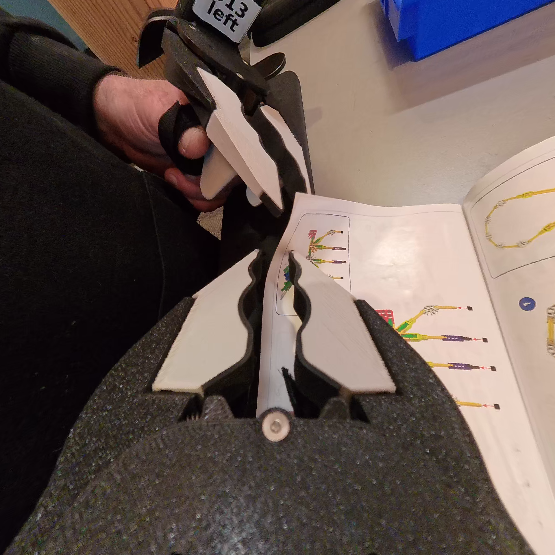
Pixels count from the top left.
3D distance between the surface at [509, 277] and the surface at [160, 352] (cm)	17.6
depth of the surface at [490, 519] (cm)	4.2
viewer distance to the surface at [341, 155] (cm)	23.7
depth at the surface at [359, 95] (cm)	26.2
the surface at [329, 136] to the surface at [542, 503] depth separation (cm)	15.4
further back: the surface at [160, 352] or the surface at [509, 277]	surface at [509, 277]
